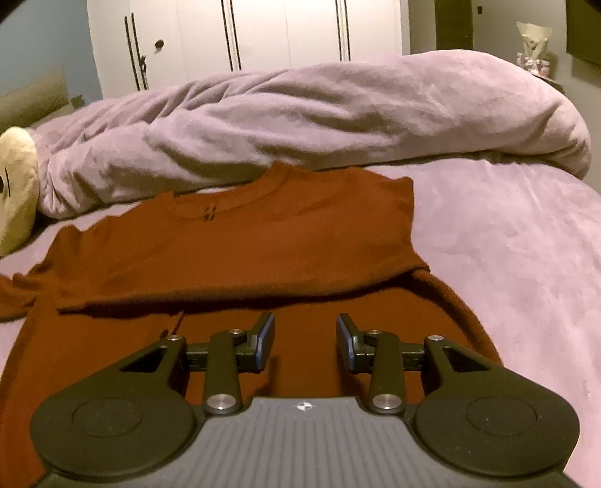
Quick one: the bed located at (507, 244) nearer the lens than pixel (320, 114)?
yes
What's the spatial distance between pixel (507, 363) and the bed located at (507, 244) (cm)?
The segment joining pixel (507, 363) and the bed located at (507, 244) has a length of 14.4 centimetres.
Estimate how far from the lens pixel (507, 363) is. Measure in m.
The distance between the lens and pixel (507, 363) is 0.150 metres.
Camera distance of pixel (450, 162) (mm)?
From the viewpoint of this photo, pixel (450, 162) is 386 millimetres away.
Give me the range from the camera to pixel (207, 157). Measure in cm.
Seen from the camera, pixel (207, 157) lies at a depth of 39.1 centimetres.
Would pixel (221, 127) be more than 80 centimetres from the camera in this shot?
no
